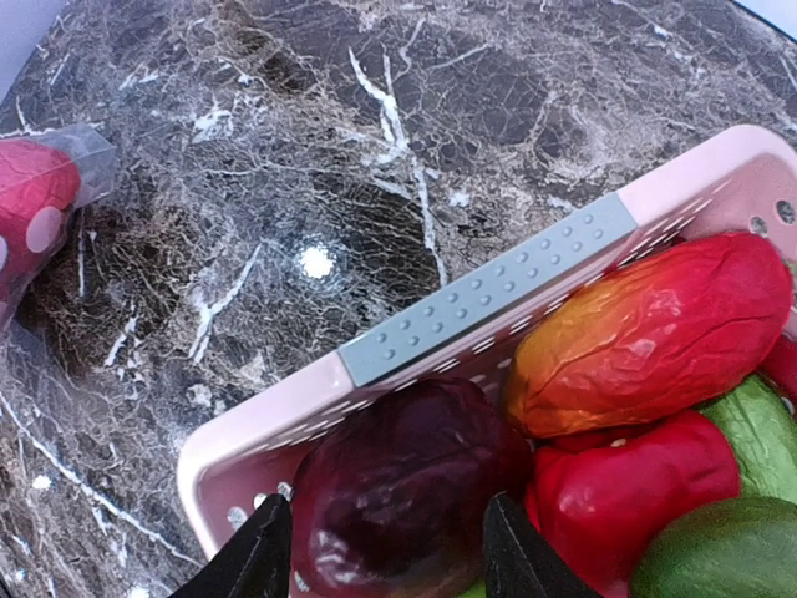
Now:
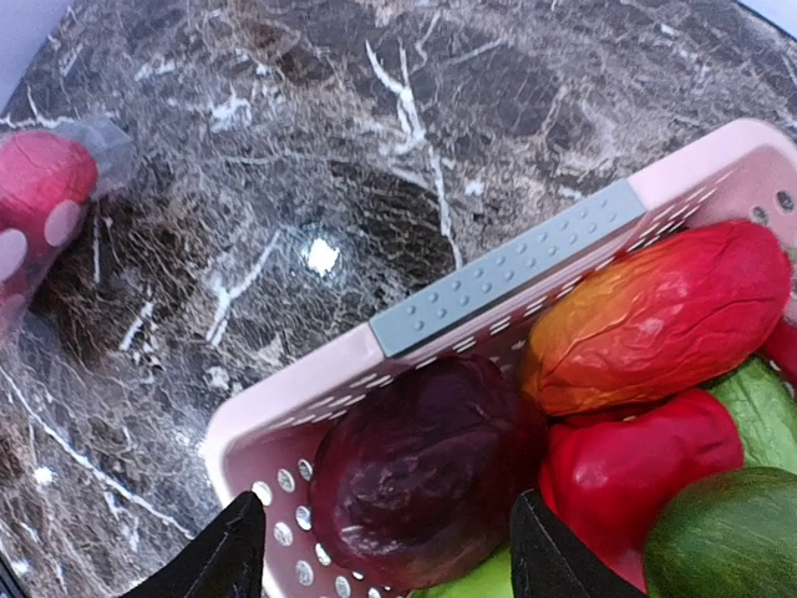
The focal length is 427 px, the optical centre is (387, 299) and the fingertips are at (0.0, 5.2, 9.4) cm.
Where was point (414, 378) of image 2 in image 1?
[391, 402]
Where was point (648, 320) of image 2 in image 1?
[639, 341]
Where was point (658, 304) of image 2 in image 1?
[649, 324]
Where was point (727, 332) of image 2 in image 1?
[724, 352]
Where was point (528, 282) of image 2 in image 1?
[507, 306]
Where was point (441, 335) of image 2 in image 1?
[416, 362]
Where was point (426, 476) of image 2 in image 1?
[402, 508]
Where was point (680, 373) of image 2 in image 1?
[673, 396]
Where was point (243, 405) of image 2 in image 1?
[215, 432]
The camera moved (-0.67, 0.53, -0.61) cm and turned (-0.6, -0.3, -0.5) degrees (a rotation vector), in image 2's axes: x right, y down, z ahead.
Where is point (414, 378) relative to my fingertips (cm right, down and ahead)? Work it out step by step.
Match in image 1: (391, 402)
Lens distortion: small
Without the rotation = (391, 402) rotated by (0.6, 0.3, 0.5) degrees = (392, 397)
Disparity in x = 392 − 414 = -22 px
Pixels from centre = 392 − 387 = 5 px
Depth = (focal length × move right − pixels from centre × move ahead) ÷ disparity = (427 × (-0.67) − 5 × (-0.61)) ÷ (-22) = (-286.09 − (-3.05)) ÷ (-22) = -283.04 ÷ (-22) = 12.9 cm
Right of the camera = (x − centre x) × depth ÷ focal length = (414 − 387) × 12.9 ÷ 427 = 0.8 cm
Down from the camera = (y − centre y) × depth ÷ focal length = (378 − 299) × 12.9 ÷ 427 = 2.4 cm
Offset = (right, down, depth) − fingertips = (0.8, 2.4, 12.9) − (0.0, 5.2, 9.4) = (0.8, -2.8, 3.5) cm
If I closed now, would that point be between the fingertips? no
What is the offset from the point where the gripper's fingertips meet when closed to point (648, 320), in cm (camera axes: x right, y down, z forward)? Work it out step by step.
Match in image 1: (639, 341)
Lens distortion: too large to triangulate
Estimated depth ≈ 11.3 cm
Right of the camera ≈ 7.9 cm
Down from the camera ≈ 0.6 cm
Offset = (right, down, depth) − fingertips = (7.9, 0.6, 11.3) − (0.0, 5.2, 9.4) = (7.9, -4.6, 1.9) cm
If I closed now, would that point be between the fingertips? no
